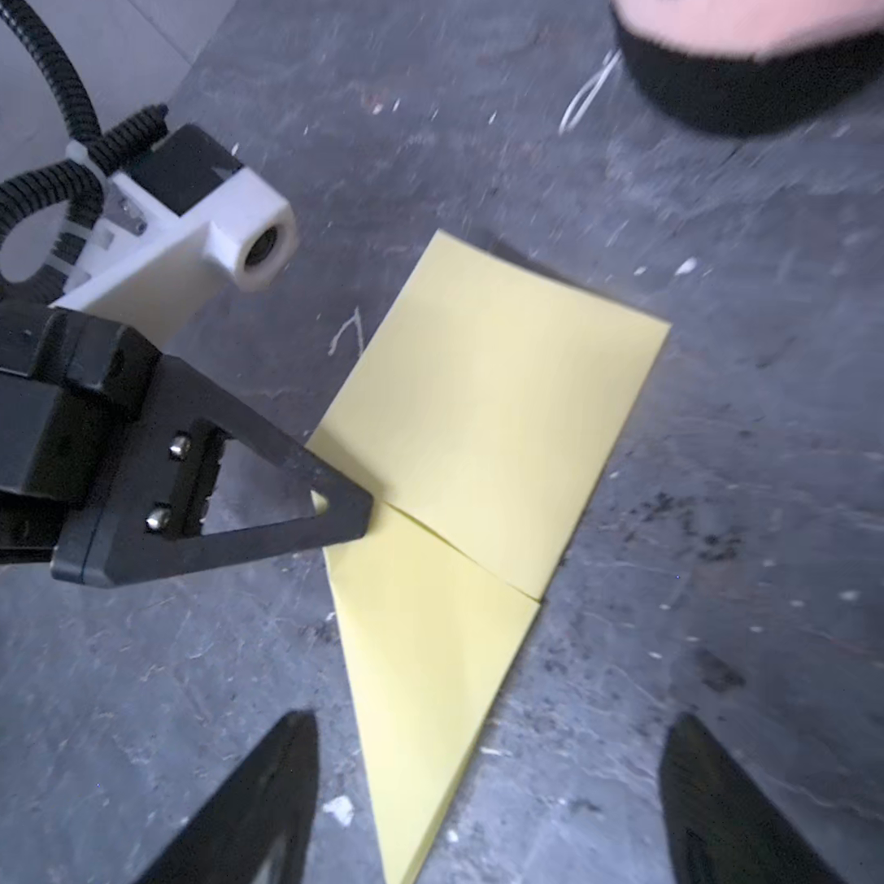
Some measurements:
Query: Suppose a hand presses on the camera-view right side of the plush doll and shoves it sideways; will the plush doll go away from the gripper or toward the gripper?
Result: toward the gripper
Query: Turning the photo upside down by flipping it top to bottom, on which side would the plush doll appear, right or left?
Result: right
